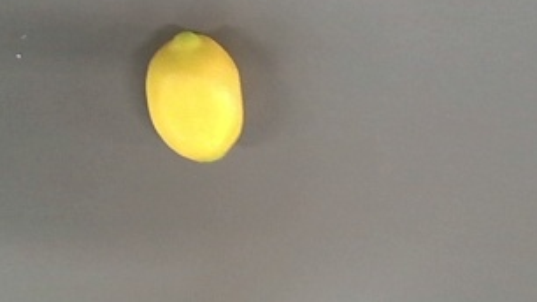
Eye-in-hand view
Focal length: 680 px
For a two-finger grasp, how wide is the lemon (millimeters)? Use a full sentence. The physical width of the lemon comes out to 63 mm.
